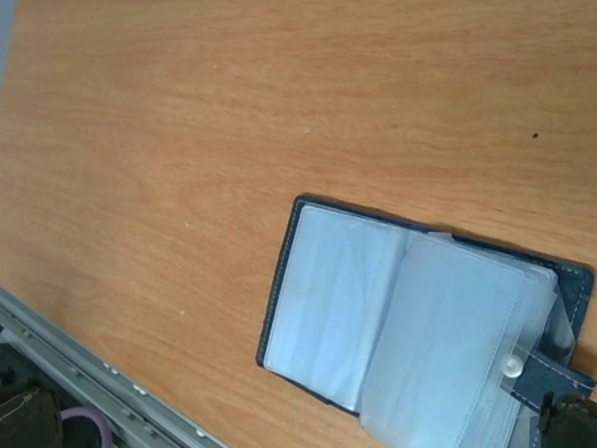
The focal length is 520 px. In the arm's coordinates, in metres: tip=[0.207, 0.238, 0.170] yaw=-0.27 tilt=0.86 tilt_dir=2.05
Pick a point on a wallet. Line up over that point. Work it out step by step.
Wallet: pixel (434, 333)
Where the gripper would land: (523, 359)
Error right in the image ≈ -0.038 m
Error up in the image ≈ 0.009 m
Image right, in the arm's axes = (cos(yaw), sin(yaw)) = (cos(-0.27), sin(-0.27)) = (0.964, -0.267)
Image up, in the arm's axes = (-sin(yaw), cos(yaw)) = (0.267, 0.964)
Move = error right * image right + error up * image up = -0.038 * (0.964, -0.267) + 0.009 * (0.267, 0.964) = (-0.034, 0.019) m
New position = tip + move = (0.207, 0.238) + (-0.034, 0.019) = (0.173, 0.257) m
Length of the move = sqrt((-0.034)^2 + 0.019^2) = 0.039 m
Lined up to begin with (within 0.02 m)? 0.039 >= 0.02, so no
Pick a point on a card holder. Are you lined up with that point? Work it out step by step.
Card holder: pixel (548, 358)
Where the gripper would land: (523, 359)
Error right in the image ≈ 0.009 m
Error up in the image ≈ 0.000 m
Image right, in the arm's axes = (cos(yaw), sin(yaw)) = (cos(-0.27), sin(-0.27)) = (0.964, -0.267)
Image up, in the arm's axes = (-sin(yaw), cos(yaw)) = (0.267, 0.964)
Move = error right * image right + error up * image up = 0.009 * (0.964, -0.267) + 0.000 * (0.267, 0.964) = (0.009, -0.002) m
New position = tip + move = (0.207, 0.238) + (0.009, -0.002) = (0.216, 0.236) m
Length of the move = sqrt(0.009^2 + (-0.002)^2) = 0.009 m
Lined up (within 0.02 m)? 0.009 < 0.02, so yes
